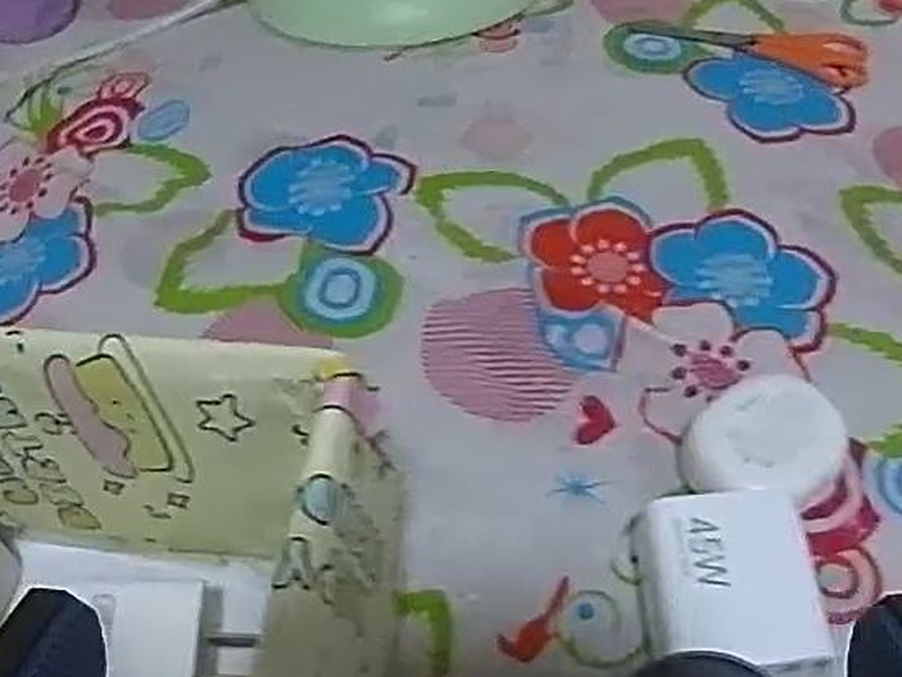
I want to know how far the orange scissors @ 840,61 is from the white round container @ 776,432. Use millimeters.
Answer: 273
